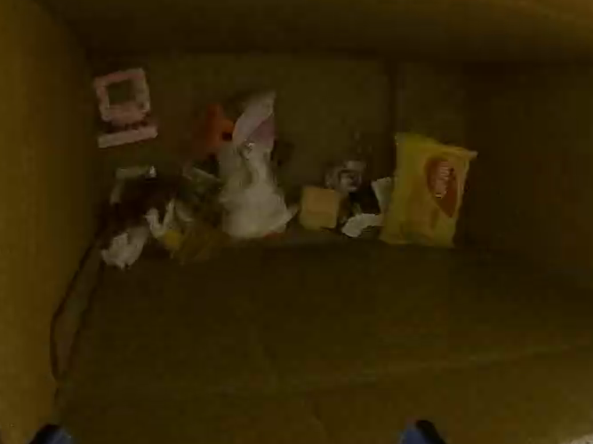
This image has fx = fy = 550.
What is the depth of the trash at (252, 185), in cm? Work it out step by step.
Real size ≈ 11.6 cm
Opposite edges: (241, 111), (260, 238)
Size in pixels = √((260 − 241)² + (238 − 111)²) = 128 px
Depth = focal length × real size / size in pixels = 550 × 11.6 / 128 = 49.8 cm
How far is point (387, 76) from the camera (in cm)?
47.7
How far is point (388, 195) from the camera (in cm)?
51.0
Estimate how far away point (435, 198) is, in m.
0.515
